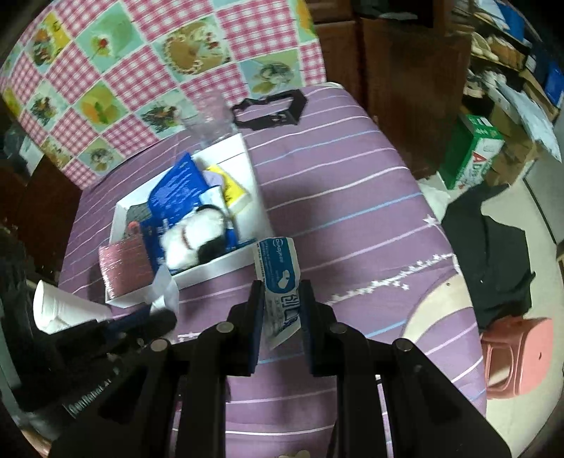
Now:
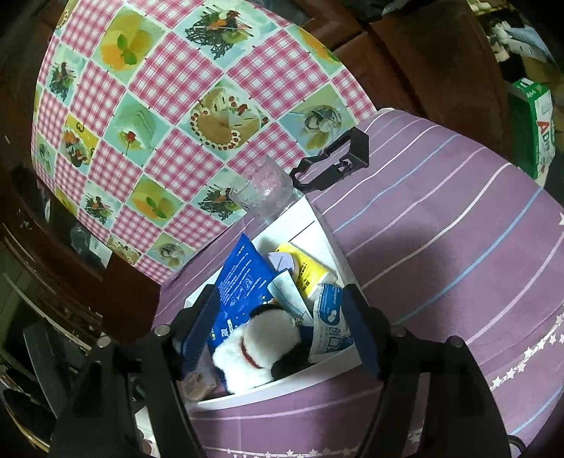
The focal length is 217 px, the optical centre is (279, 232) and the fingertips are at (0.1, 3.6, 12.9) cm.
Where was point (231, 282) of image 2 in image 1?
[170, 189]
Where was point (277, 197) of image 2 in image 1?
[216, 127]
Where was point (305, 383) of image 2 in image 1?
[221, 270]
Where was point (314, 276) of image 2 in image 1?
[234, 194]
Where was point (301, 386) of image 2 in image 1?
[218, 272]
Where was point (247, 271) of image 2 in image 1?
[186, 182]
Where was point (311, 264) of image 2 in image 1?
[233, 185]
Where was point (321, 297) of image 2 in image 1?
[237, 210]
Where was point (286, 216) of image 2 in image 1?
[220, 144]
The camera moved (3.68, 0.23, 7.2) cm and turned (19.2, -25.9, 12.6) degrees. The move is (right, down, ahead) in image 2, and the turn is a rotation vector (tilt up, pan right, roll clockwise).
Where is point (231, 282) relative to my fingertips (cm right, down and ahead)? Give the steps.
In image 1: (170, 189)
Lens distortion: too large to triangulate
Estimated depth ≈ 23.7 cm
Right of the camera ≈ -5.4 cm
Down from the camera ≈ 5.7 cm
Offset = (right, down, depth) - fingertips = (-5.4, 5.7, 23.7) - (0.1, 3.6, 12.9) = (-5.5, 2.1, 10.8) cm
Between the fingers? no
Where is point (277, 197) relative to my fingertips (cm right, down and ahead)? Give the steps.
In image 1: (216, 127)
Lens distortion: too large to triangulate
Estimated depth ≈ 28.9 cm
Right of the camera = (x - centre x) * depth / focal length = (277 - 279) * 28.9 / 217 = -0.3 cm
Down from the camera = (y - centre y) * depth / focal length = (197 - 232) * 28.9 / 217 = -4.7 cm
Offset = (right, down, depth) - fingertips = (-0.3, -4.7, 28.9) - (0.1, 3.6, 12.9) = (-0.4, -8.3, 16.0) cm
Between the fingers? no
